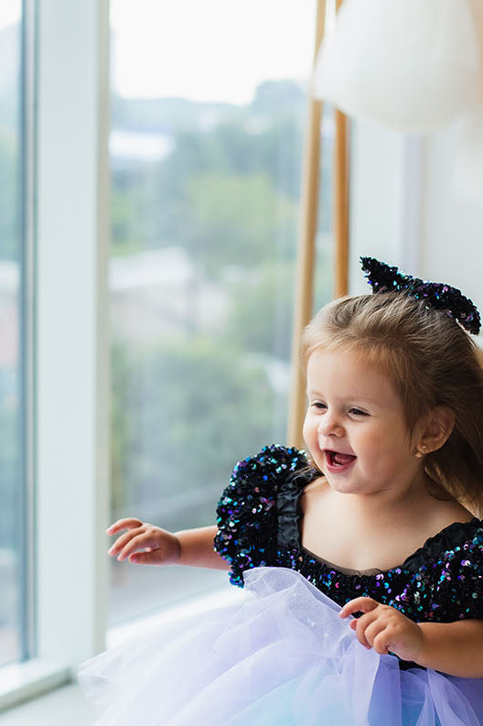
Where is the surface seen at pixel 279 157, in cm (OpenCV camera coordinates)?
(10, -53, 354)

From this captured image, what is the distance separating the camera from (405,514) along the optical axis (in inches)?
54.9

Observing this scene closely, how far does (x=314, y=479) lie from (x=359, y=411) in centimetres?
18

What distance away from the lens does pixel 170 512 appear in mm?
3265

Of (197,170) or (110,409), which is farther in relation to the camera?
(197,170)

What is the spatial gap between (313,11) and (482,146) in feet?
3.15

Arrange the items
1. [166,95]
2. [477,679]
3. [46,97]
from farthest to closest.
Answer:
[166,95], [46,97], [477,679]

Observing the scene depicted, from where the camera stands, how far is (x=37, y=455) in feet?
8.28

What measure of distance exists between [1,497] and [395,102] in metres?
1.06

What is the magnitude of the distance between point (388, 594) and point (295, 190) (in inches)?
93.2

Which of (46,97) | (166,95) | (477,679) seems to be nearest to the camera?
(477,679)

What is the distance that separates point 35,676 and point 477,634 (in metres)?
1.39

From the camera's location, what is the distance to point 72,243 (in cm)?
246

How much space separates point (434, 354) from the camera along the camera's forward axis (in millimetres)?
1377

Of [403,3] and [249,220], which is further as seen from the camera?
[249,220]

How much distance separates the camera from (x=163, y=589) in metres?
3.18

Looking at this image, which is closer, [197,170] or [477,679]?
[477,679]

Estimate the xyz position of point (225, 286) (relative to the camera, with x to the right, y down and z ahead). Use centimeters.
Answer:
(-4, -19, 340)

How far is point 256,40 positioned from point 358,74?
3.06 ft

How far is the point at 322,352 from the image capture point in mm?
1380

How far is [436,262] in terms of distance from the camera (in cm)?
373

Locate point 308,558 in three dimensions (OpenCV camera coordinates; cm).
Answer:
(7, 21, 143)

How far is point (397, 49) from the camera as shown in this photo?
2502 millimetres
